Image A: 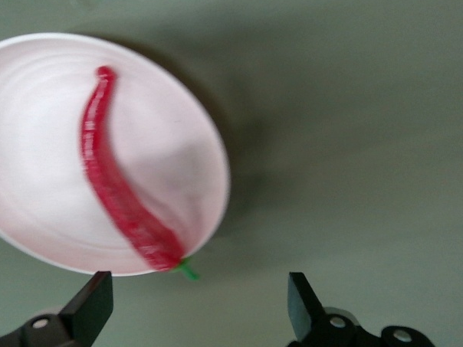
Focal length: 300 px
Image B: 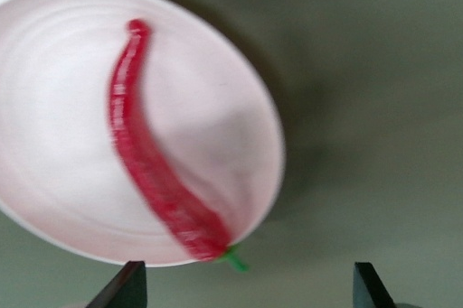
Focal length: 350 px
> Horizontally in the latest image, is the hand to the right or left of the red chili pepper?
right
